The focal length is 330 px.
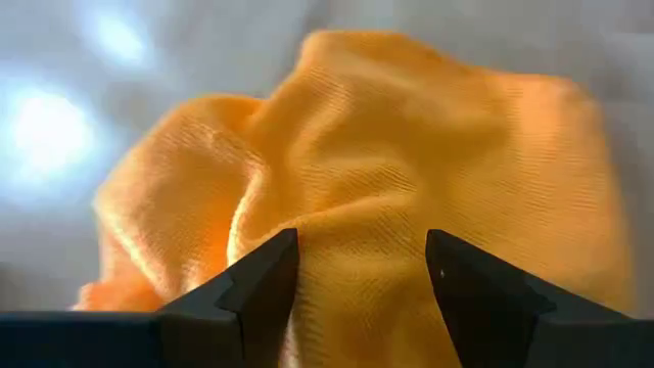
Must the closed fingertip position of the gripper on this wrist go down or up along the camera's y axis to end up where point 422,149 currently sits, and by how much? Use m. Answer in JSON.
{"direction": "up", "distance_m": 0.035}

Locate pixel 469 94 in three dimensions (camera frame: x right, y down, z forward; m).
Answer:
(0.072, -0.047, 0.168)

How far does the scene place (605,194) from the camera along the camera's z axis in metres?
0.133

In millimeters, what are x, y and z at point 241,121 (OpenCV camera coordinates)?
(-37, -28, 139)

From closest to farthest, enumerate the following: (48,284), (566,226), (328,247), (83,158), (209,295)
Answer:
(209,295) < (328,247) < (566,226) < (48,284) < (83,158)

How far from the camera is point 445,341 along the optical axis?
10.8 centimetres

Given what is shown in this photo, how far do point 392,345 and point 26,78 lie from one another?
30.1cm

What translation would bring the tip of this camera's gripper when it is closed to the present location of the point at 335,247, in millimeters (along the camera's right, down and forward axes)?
(-8, 1, -2)

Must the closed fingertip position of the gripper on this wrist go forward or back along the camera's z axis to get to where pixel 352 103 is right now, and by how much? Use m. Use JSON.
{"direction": "forward", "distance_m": 0.028}

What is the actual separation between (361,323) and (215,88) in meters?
0.174

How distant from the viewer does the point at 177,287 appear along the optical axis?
11.5 cm

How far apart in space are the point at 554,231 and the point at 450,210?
0.040 metres

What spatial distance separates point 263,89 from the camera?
8.15 inches

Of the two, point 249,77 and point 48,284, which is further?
point 249,77

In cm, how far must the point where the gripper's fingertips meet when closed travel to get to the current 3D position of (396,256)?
1.3

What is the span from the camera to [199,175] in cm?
12.7

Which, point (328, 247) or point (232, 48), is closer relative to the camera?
point (328, 247)

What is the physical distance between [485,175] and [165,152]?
13.5 cm

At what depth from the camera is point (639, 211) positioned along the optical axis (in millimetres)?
149

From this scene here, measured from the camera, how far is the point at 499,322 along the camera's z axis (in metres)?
0.068

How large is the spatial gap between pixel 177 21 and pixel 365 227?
236 millimetres

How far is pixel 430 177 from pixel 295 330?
0.084m

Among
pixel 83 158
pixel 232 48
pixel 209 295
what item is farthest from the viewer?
pixel 232 48

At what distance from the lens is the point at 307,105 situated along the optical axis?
0.462 ft

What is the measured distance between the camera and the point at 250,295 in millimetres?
64

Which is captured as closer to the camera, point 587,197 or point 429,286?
point 429,286

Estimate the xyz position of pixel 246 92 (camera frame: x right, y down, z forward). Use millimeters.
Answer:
(-52, -59, 207)
